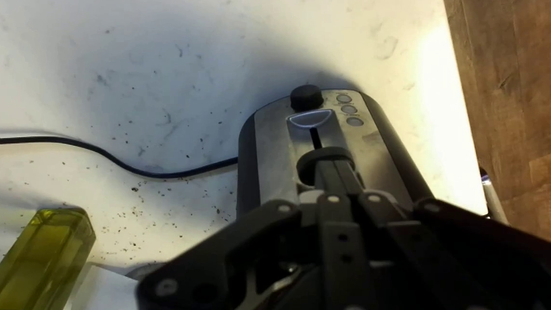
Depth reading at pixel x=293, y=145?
27.5 centimeters
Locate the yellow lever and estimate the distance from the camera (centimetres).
no yellow lever visible
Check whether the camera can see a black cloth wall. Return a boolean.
false
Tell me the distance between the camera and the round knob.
30.2 centimeters
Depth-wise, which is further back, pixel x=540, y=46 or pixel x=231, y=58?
pixel x=540, y=46
